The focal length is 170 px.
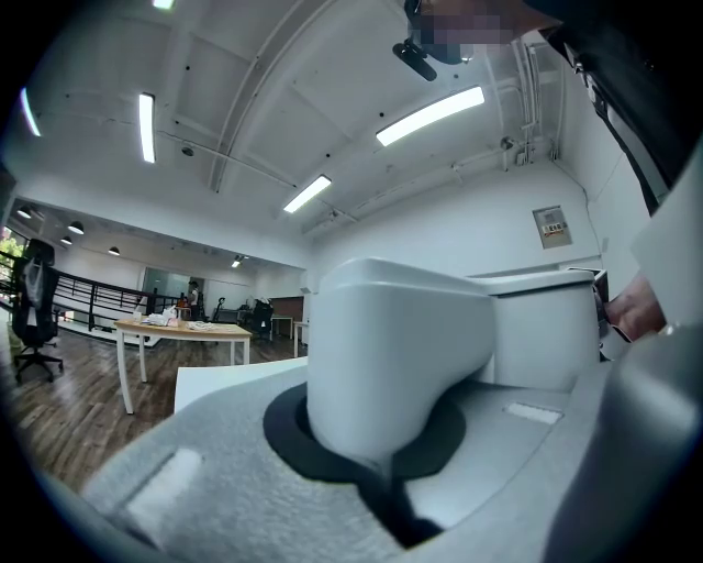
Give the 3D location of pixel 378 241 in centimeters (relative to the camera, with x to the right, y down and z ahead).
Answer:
(42.9, -68.4, 301.3)

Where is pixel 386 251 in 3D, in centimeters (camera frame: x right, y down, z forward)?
(54.4, -47.7, 287.3)

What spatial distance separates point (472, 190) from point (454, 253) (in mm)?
1017

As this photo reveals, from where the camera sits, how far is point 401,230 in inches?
107.21

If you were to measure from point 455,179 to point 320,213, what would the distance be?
9.050 ft

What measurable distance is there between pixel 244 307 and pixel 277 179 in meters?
4.112

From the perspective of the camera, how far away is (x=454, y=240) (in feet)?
6.994

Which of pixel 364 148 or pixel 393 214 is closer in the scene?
pixel 364 148

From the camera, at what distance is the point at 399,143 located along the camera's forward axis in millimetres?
1872

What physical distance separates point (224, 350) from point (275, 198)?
3.270 meters

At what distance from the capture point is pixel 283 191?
9.630 ft

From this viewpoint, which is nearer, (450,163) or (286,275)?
(450,163)

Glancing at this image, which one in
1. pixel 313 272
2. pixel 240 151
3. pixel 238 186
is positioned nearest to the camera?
pixel 240 151

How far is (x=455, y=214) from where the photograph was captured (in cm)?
214.7

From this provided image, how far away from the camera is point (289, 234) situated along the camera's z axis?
12.773 ft

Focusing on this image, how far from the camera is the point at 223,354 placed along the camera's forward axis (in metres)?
2.400

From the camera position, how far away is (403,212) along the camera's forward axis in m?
2.742

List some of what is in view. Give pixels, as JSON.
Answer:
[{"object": "office chair", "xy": [33, 309]}, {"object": "wooden desk", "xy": [181, 331]}]
